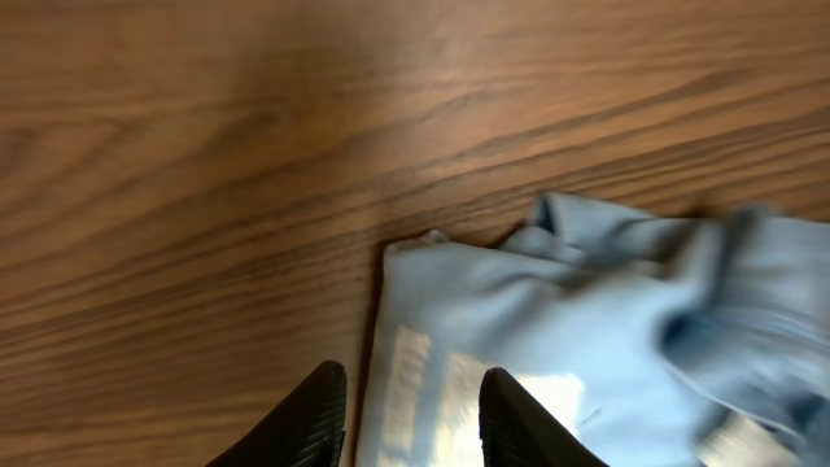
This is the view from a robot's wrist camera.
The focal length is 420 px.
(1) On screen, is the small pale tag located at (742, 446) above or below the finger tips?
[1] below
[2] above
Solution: [1] below
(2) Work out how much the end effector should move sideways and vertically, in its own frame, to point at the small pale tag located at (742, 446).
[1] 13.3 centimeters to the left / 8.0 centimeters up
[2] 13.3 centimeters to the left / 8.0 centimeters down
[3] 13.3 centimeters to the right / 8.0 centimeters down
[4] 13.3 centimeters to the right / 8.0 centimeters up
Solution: [3] 13.3 centimeters to the right / 8.0 centimeters down
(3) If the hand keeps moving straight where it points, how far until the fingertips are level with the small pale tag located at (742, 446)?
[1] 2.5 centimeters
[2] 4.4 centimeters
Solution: [2] 4.4 centimeters
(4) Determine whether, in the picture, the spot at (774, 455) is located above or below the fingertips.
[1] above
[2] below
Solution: [2] below
